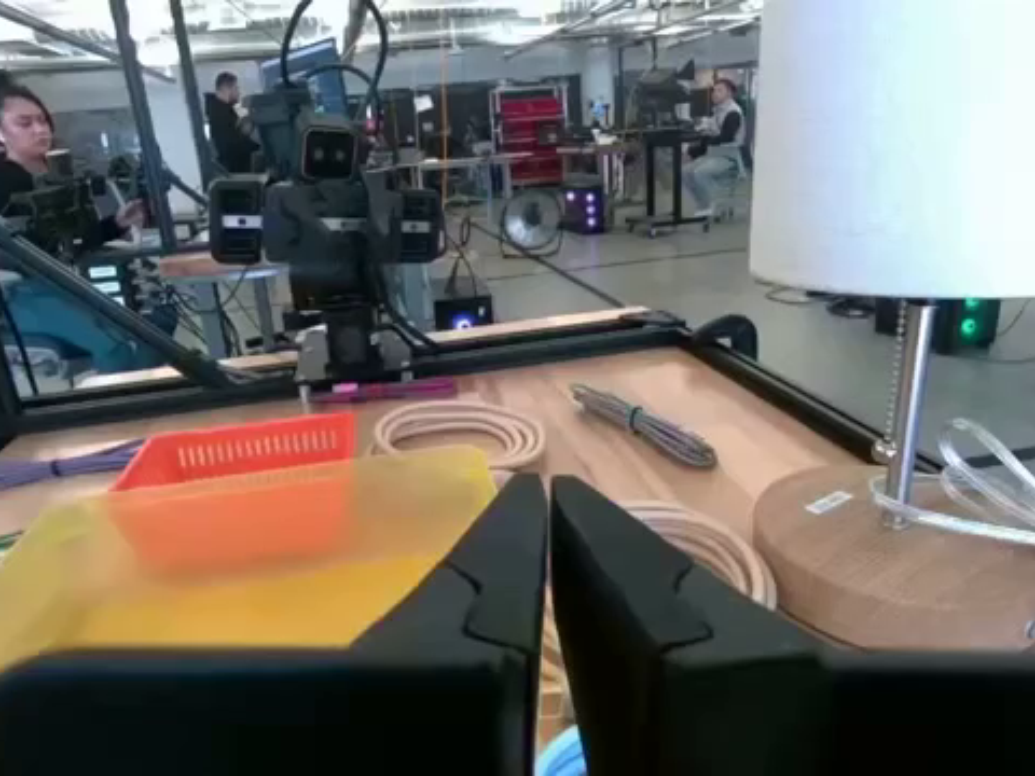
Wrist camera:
Which is further into the scene, the orange bin at 197,529 or the white lamp at 969,139?
Options: the white lamp | the orange bin
-> the orange bin
I'd like to know the width of the orange bin at 197,529.
Options: 10 cm | 20 cm | 14 cm | 7 cm
-> 14 cm
